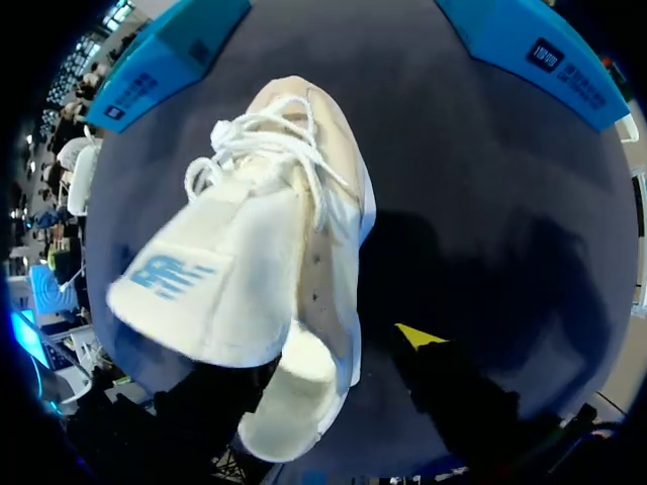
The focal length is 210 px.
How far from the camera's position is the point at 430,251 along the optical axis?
17.4 cm

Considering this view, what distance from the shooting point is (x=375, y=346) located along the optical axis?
182mm

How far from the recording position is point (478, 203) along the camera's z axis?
0.17 m

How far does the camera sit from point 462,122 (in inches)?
6.44

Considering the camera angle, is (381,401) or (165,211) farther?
(165,211)

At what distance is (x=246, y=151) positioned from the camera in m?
0.10

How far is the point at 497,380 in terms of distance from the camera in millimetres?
160

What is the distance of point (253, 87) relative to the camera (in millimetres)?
196

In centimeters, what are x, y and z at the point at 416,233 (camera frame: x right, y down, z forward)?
(6.8, -1.3, 17.5)

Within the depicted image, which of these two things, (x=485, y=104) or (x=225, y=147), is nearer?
(x=225, y=147)

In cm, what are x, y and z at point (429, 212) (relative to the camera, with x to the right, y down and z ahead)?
(8.0, -3.1, 17.3)

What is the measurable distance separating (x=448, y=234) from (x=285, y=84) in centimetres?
17.9

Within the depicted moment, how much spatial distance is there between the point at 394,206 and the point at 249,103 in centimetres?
20.9

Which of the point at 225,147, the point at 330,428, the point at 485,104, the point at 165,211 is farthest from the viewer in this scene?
the point at 165,211

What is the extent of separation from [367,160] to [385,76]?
4.47 inches

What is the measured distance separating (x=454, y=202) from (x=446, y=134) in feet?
0.23

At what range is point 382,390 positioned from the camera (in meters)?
0.18

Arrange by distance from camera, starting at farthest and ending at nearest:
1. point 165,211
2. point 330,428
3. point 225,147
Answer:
point 165,211
point 330,428
point 225,147

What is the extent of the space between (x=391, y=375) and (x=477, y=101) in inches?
12.29

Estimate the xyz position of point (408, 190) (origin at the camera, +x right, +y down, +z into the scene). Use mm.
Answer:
(62, -51, 175)

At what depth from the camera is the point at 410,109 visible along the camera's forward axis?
17.1cm

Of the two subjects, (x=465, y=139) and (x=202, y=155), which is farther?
(x=202, y=155)
